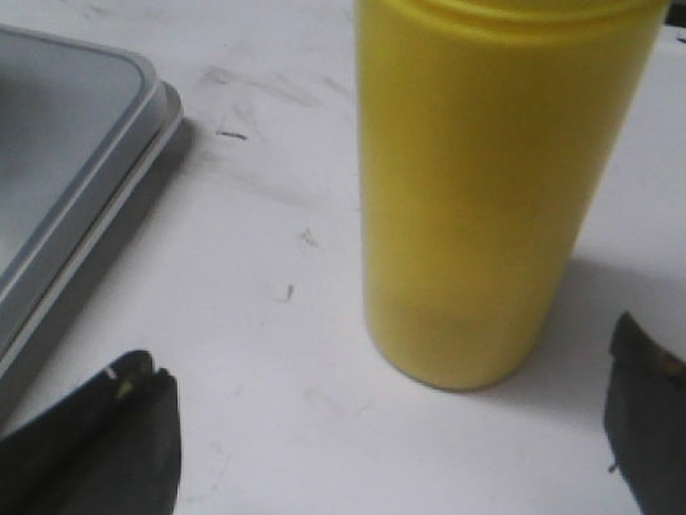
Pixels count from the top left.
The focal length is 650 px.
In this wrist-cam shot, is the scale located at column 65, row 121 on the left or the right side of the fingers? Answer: left
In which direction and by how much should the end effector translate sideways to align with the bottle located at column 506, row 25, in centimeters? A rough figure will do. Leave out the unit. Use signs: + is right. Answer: +2
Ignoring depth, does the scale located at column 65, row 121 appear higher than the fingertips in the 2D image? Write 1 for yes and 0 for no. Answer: 1
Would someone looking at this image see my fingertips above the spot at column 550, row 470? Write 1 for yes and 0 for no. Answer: 1
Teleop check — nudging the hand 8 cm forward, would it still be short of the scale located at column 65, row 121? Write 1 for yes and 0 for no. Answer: 1
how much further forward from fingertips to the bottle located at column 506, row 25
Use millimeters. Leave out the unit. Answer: 16
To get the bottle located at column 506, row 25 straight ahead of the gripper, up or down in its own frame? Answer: up
